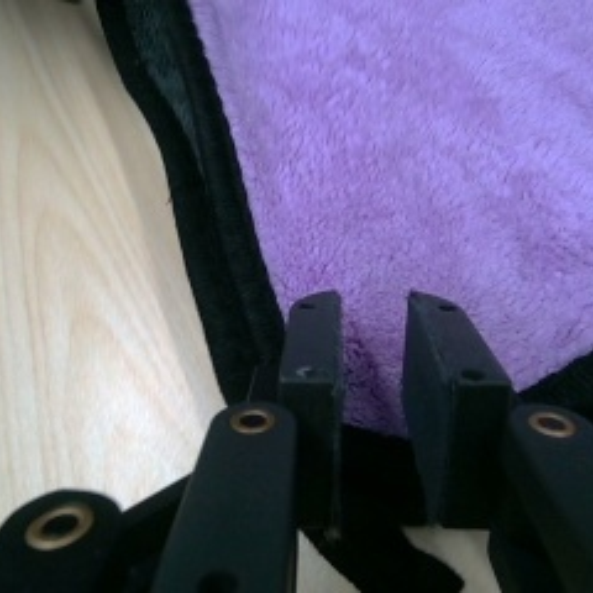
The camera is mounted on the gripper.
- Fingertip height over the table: 2.2 cm
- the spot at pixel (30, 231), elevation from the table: 0.0 cm
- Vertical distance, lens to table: 12.2 cm
